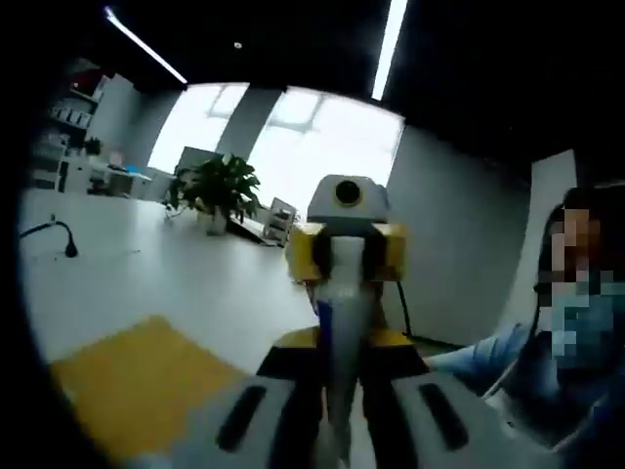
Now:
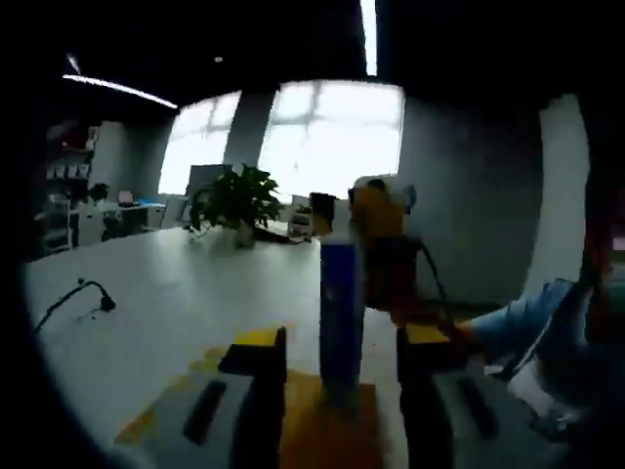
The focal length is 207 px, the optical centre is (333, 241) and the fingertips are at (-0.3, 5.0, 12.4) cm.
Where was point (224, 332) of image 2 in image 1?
[172, 307]
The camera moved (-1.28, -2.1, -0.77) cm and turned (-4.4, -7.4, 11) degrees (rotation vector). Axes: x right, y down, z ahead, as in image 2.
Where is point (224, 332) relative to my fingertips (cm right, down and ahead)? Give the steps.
Match in image 1: (172, 307)
Lens distortion: too large to triangulate
Estimated depth ≈ 28.6 cm
Right of the camera ≈ -18.4 cm
Down from the camera ≈ 15.3 cm
From the fingertips = (right, down, depth) - fingertips = (-18.4, 15.3, 28.6) - (-0.3, 5.0, 12.4) = (-18.1, 10.3, 16.2) cm
Would the fingertips close on that exact spot? no
